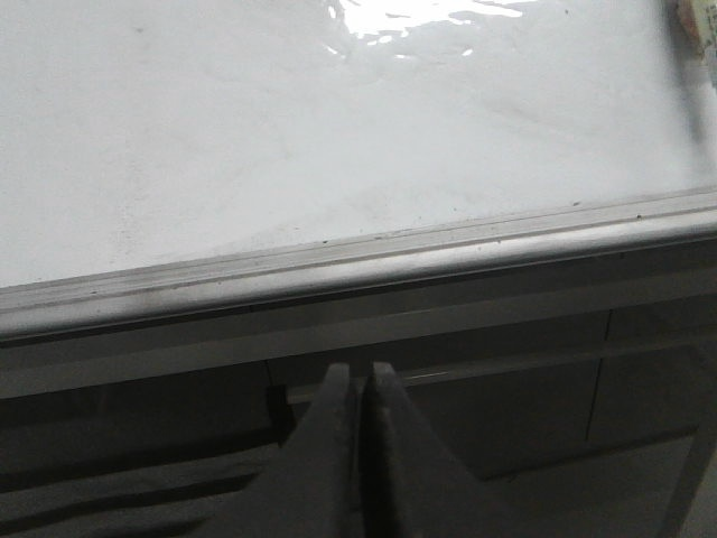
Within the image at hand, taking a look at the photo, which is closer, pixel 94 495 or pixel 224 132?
pixel 224 132

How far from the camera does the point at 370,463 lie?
0.093 metres

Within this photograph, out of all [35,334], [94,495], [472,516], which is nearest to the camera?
[472,516]

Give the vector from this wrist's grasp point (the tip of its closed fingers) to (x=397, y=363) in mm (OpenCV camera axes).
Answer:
(21, 29, 176)

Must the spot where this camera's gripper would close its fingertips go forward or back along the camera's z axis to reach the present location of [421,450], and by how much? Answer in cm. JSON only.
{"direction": "back", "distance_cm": 3.6}

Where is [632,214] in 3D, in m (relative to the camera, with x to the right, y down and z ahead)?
(0.112, -0.013, 0.228)

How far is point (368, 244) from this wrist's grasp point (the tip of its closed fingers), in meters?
0.115

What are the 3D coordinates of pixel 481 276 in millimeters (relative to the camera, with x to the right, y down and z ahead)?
(50, 12, 225)

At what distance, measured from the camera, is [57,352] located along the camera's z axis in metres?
0.223

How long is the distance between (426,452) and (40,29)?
0.784 ft

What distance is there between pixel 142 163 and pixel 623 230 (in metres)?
0.197

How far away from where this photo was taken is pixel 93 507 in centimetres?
33.3

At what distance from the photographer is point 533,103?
0.234m

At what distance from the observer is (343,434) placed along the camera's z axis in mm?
84

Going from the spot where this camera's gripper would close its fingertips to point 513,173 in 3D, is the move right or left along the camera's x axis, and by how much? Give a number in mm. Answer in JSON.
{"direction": "right", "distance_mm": 65}

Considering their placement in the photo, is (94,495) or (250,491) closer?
(250,491)

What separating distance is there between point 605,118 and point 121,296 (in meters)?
0.210

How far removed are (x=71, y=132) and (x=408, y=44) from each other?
0.144 meters

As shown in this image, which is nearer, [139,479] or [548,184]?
[548,184]

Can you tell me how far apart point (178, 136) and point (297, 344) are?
0.100 meters

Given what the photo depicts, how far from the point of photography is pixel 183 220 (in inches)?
8.83

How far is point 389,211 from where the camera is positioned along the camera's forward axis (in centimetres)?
22.8

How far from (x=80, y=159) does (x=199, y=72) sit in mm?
60

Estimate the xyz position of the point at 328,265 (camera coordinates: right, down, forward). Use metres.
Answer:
(-0.012, 0.007, 0.223)

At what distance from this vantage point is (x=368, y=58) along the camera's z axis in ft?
0.769

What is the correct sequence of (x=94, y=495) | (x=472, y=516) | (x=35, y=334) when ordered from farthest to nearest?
(x=94, y=495) > (x=35, y=334) > (x=472, y=516)

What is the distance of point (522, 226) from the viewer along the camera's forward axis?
8.96 inches
